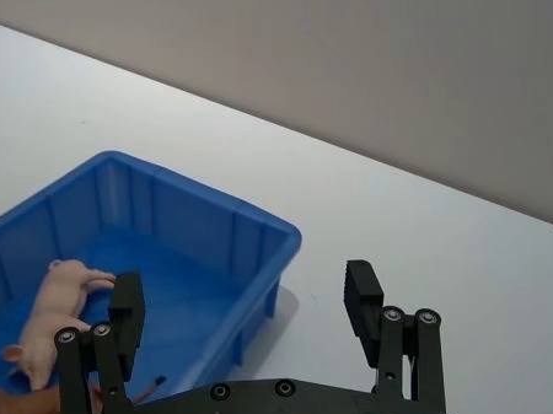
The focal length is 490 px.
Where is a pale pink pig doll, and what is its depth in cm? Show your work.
Position in the image: (64, 290)
Endpoints: (25, 373), (86, 267)
Apparent size = √((86 - 25)² + (373 - 267)²) = 122 px
Actual size ≈ 7.8 cm
Depth = focal length × actual size / apparent size = 490 × 7.8 / 122 = 31.3 cm
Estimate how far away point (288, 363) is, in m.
0.326
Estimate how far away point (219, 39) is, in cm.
59.6
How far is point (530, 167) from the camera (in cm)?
46.6
